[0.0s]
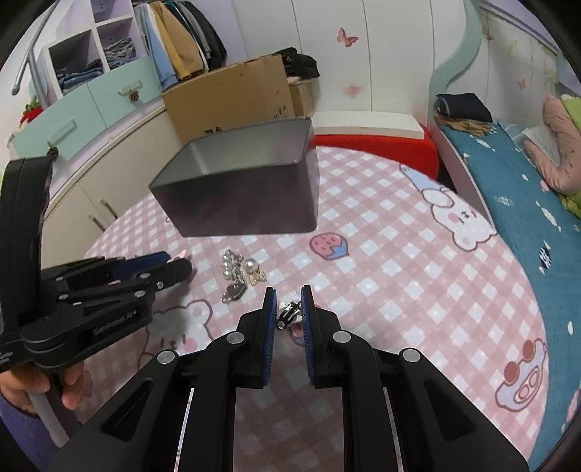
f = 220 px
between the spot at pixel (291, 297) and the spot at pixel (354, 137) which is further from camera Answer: The spot at pixel (354, 137) is the more distant one.
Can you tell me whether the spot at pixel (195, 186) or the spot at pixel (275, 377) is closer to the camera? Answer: Looks like the spot at pixel (275, 377).
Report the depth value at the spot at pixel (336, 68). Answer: 1032 millimetres, roughly.
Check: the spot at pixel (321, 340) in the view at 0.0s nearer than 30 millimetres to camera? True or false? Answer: False
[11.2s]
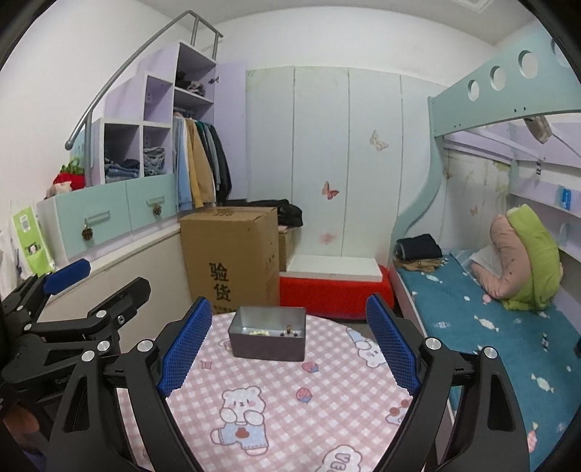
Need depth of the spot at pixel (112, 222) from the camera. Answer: Looks like 762 millimetres.
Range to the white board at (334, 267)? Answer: That's 1556 millimetres.
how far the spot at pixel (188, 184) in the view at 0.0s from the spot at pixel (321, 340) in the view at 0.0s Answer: It's about 150 millimetres.
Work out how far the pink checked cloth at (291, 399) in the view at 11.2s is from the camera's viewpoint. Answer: That's 307 millimetres.
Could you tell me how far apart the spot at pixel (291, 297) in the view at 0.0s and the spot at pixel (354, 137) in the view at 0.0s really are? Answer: Around 1113 millimetres, point to point.
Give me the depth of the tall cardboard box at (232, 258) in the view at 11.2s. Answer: It's roughly 1065 millimetres from the lens.
